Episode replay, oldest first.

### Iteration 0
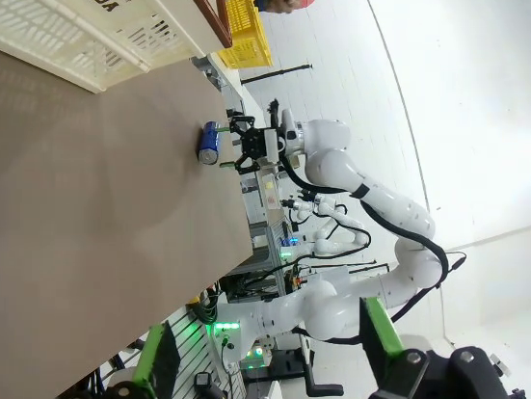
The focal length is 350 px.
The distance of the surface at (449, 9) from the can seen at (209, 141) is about 4.56 m.
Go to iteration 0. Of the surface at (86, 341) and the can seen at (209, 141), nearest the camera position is the surface at (86, 341).
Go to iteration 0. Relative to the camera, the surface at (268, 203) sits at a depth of 2.76 m.

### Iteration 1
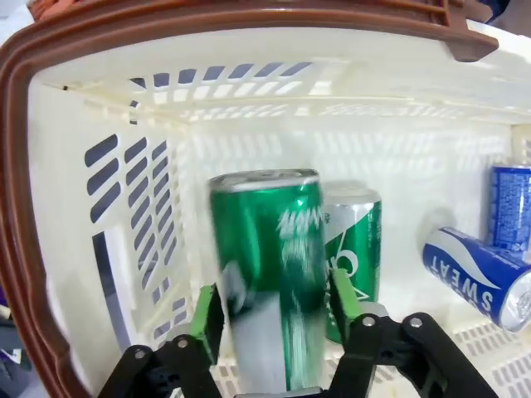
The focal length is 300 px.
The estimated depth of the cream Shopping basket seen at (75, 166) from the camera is 0.10 m.
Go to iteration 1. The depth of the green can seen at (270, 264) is 0.10 m.
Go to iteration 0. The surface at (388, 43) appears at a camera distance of 4.02 m.
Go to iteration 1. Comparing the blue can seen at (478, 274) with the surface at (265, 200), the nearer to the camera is the surface at (265, 200).
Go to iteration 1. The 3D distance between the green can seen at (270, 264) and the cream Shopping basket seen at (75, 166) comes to 0.08 m.
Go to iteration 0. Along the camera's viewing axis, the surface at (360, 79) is 4.16 m out.
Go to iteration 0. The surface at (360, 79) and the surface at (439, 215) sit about 1.98 m from each other.
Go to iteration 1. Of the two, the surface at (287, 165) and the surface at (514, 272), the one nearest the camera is the surface at (514, 272).
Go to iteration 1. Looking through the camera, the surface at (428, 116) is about 0.25 m away.
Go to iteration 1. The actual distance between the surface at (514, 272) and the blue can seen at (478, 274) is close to 0.03 m.
